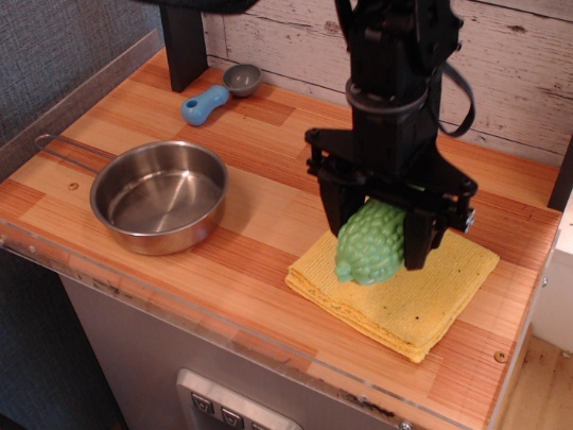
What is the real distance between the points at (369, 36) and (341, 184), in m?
0.099
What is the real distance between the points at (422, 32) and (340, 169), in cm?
10.9
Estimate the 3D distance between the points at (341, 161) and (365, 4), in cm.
9.1
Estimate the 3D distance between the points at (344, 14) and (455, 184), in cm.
10.1
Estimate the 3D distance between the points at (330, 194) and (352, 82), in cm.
7.9
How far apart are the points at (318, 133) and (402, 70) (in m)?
0.084
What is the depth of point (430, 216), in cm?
33.4
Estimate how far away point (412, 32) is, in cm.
27.9
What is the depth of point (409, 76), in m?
0.304
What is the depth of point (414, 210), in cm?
34.1
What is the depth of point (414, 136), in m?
0.334
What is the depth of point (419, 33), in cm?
27.9
